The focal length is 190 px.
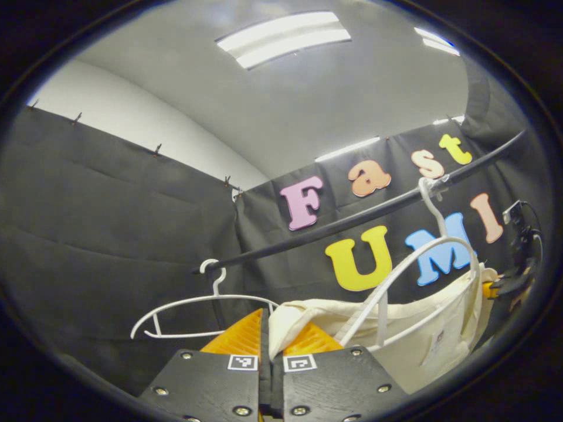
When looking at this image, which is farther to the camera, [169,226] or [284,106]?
[284,106]

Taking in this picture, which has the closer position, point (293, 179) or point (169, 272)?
point (169, 272)

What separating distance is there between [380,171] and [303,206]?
19.80 inches

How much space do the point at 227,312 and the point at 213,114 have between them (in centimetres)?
207.5

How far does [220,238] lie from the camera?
1040 mm

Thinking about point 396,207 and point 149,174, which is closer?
point 396,207

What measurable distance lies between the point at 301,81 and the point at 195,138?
1.254 m

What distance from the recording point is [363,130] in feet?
6.884

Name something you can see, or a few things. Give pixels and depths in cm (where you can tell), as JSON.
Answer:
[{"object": "white hanger", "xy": [422, 258]}, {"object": "black rail", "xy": [363, 214], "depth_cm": 23.9}, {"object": "cream garment", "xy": [416, 328]}]

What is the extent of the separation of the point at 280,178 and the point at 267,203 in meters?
0.226

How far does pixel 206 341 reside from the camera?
59.7 centimetres

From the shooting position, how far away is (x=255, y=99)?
162.8 centimetres

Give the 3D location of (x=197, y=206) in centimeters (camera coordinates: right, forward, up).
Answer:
(-48.6, 101.5, 3.0)

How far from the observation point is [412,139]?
84.7cm

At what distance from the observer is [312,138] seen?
2.231m

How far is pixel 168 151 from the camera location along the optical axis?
1.118 metres

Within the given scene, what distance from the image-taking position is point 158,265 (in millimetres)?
628

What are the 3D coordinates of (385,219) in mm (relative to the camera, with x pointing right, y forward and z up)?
(503, 804, -45)
